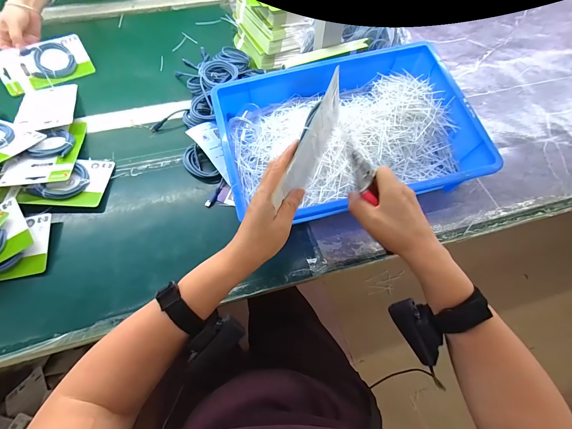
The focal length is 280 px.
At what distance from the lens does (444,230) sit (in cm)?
48.0

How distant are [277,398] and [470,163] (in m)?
0.500

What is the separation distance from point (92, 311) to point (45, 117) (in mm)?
414

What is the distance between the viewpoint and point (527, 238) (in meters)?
1.579

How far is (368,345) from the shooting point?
41.21 inches

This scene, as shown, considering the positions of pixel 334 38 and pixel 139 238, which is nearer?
pixel 139 238

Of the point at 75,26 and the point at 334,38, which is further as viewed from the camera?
the point at 75,26

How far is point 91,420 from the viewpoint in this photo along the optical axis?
25.3 cm

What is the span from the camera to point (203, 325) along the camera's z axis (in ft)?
1.029

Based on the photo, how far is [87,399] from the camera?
0.264 metres

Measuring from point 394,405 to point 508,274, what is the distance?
117.8 cm

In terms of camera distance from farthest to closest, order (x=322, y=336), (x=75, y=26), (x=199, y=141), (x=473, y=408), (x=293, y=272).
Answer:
1. (x=75, y=26)
2. (x=322, y=336)
3. (x=199, y=141)
4. (x=293, y=272)
5. (x=473, y=408)

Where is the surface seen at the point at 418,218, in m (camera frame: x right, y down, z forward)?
(0.149, 0.005, 0.313)

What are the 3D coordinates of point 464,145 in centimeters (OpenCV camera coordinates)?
(32.3, -12.6, 50.3)

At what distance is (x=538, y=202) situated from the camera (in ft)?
1.660

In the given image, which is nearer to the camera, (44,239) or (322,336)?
(44,239)

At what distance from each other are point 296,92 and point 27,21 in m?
0.635

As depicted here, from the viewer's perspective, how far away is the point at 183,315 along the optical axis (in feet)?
0.991

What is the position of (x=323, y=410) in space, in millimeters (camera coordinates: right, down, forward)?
(52, 269, 383)

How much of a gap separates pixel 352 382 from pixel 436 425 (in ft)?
2.130

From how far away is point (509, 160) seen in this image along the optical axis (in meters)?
0.549

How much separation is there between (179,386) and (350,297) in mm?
809

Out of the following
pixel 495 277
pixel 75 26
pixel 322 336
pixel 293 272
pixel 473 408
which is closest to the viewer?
pixel 473 408
